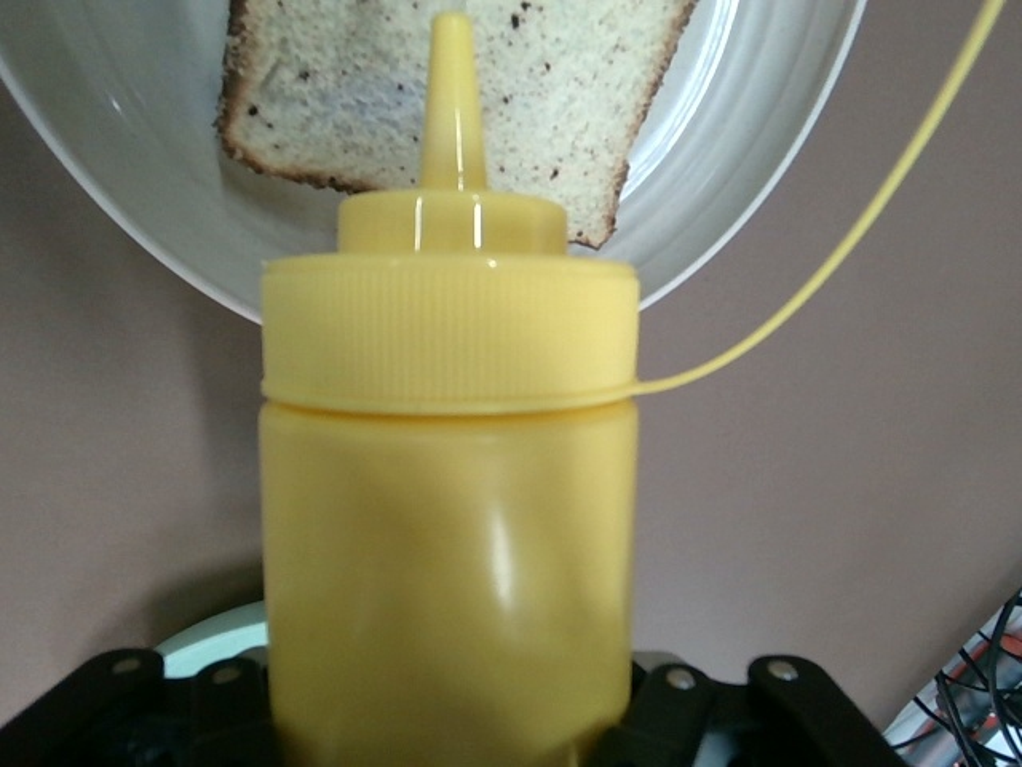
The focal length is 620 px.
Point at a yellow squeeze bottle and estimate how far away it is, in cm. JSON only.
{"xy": [449, 422], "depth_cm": 7.0}
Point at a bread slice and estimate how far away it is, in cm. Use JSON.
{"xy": [324, 75], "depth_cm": 14.5}
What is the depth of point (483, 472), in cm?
7.0
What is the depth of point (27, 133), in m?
0.15
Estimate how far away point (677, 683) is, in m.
0.11
